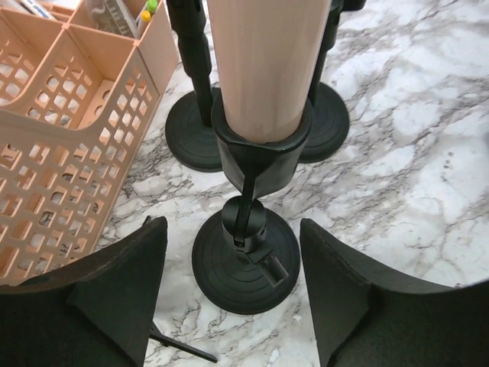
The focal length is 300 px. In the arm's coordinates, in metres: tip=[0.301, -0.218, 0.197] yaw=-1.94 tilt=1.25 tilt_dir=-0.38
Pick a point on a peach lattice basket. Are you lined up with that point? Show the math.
Peach lattice basket: pixel (82, 88)
Spot straight below the gripper: (233, 225)
Offset right in the picture ≈ -0.193 m
Offset up in the picture ≈ 0.210 m
Picture right, in the arm's axes = (cos(yaw), sin(yaw)) = (cos(-1.94), sin(-1.94)) = (-0.361, -0.933)
Picture up, in the arm's axes = (-sin(yaw), cos(yaw)) = (0.933, -0.361)
Move = offset right × picture right + offset up × picture up = -0.193 × (-0.361, -0.933) + 0.210 × (0.933, -0.361) = (0.266, 0.104) m
New position = tip + move = (0.301, -0.218) + (0.266, 0.104) = (0.567, -0.114) m
Length of the move = √(0.266² + 0.104²) = 0.286 m
Lined up (within 0.02 m)? 0.286 ≥ 0.02, so no
